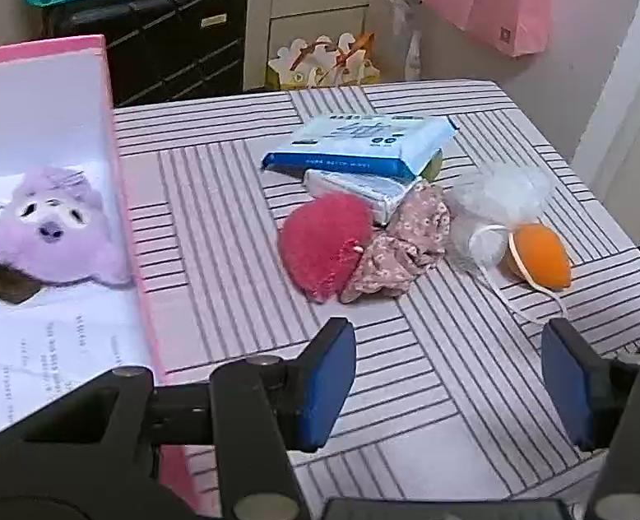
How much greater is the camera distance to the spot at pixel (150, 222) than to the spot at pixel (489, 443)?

8.8 centimeters

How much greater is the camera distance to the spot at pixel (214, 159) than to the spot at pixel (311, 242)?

9.2 centimeters

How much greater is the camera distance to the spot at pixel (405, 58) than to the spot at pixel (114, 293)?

96.9 centimeters

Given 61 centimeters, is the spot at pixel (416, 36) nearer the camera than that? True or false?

false

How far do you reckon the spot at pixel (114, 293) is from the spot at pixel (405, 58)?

113.0 centimeters

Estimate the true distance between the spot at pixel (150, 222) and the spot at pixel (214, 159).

8.3 centimeters

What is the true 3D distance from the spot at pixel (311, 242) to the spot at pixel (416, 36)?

109.6 centimeters

